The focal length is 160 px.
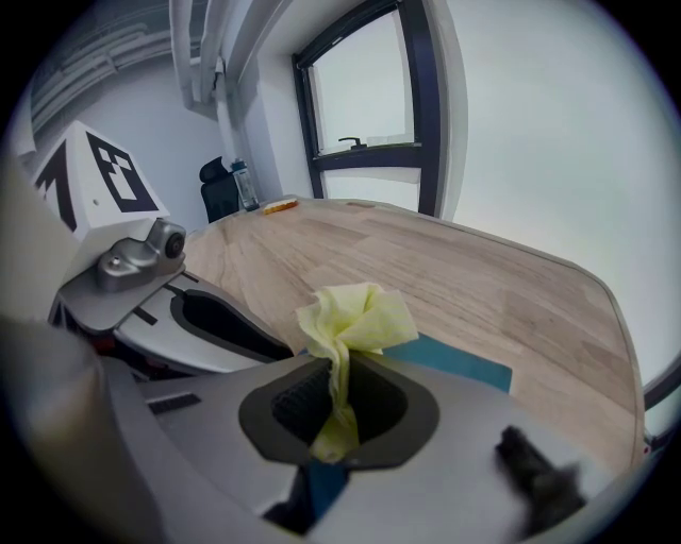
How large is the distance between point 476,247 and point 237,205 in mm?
1639

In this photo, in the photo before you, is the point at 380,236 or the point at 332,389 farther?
the point at 380,236

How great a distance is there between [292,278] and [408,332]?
6.57 inches

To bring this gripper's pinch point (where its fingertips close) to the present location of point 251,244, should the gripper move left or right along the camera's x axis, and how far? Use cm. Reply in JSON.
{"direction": "left", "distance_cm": 20.9}

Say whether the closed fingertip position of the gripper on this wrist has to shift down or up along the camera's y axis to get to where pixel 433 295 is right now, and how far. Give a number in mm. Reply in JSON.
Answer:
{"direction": "up", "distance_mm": 26}

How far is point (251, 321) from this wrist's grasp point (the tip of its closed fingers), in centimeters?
6.8

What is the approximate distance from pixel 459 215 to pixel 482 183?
174 mm

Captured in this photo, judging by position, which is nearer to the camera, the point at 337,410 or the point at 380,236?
the point at 337,410

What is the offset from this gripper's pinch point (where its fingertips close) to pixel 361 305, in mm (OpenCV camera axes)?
(19, -29, 5)

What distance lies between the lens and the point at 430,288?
17.1 cm

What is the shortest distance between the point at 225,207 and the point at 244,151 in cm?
62.6

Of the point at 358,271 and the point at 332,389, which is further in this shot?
the point at 358,271

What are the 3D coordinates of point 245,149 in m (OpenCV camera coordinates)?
(-0.997, -1.237, 1.237)

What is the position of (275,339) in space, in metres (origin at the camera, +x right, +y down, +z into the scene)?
(-0.054, 0.054, 0.115)

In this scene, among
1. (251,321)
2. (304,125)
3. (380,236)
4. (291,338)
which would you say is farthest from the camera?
(304,125)

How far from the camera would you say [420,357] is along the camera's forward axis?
0.10 meters

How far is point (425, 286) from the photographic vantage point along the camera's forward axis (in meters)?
0.17

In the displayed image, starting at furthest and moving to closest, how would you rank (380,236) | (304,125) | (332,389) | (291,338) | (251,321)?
1. (304,125)
2. (380,236)
3. (291,338)
4. (251,321)
5. (332,389)

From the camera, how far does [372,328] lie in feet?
0.34

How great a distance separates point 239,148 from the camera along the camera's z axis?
1.18m

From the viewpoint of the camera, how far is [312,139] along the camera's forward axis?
3.136ft

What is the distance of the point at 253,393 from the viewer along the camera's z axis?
0.152 feet

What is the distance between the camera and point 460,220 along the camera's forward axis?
61.7 cm

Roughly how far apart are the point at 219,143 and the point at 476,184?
217.3 centimetres

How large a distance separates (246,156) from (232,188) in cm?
44.7

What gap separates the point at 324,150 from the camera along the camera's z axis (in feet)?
3.31

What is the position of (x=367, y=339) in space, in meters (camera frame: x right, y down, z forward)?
(0.016, 0.046, 0.102)
